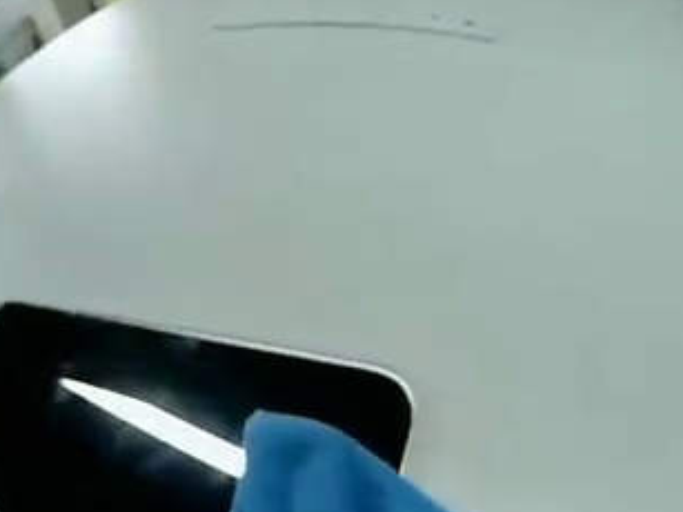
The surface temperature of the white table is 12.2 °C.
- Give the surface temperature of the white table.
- 12.2 °C
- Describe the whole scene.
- A black, glossy flat device with rounded corners and a pale edge lies on a white table with a curved edge. Something blue and soft-looking covers part of it at the bottom of the view. A thin dark line and a few small dark specks are visible on the far part of the table.
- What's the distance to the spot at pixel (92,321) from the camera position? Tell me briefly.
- Approximately 18.9cm.
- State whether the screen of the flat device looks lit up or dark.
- Dark, with a bright reflection
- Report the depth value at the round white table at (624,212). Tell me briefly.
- Estimated at 21.0cm.
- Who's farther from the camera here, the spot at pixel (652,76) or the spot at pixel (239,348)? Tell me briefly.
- Probably the spot at pixel (652,76).
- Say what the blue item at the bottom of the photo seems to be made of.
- Soft fabric, like cloth
